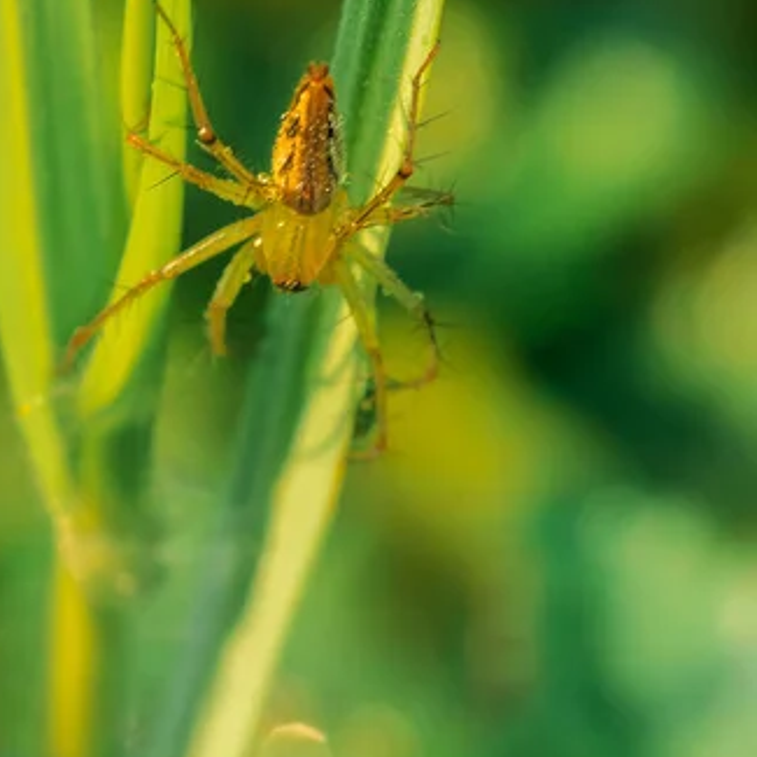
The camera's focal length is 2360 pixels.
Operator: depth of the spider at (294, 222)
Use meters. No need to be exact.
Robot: 0.09
